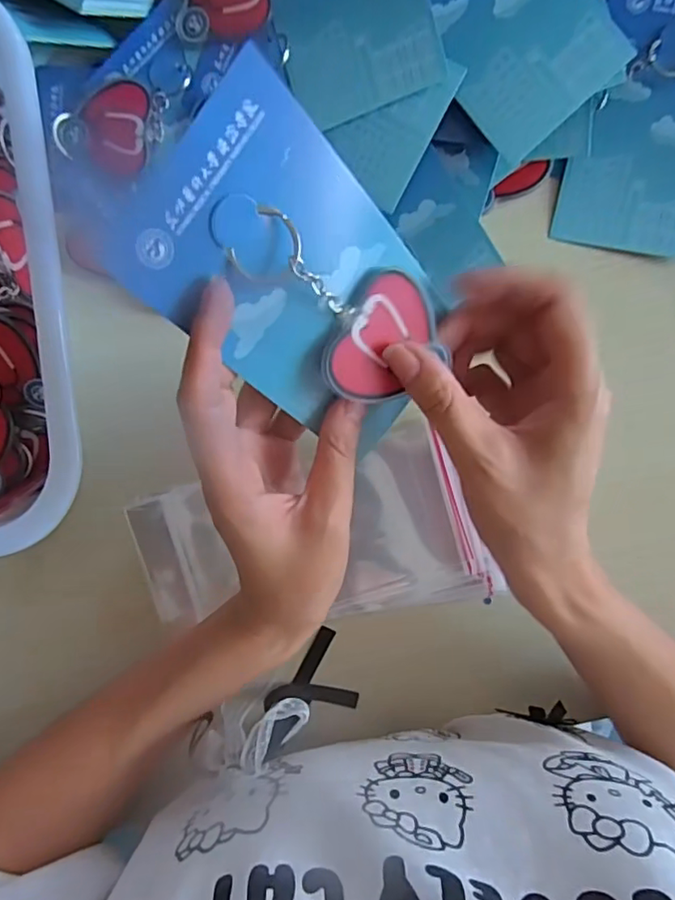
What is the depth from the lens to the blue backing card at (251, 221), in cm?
20.9
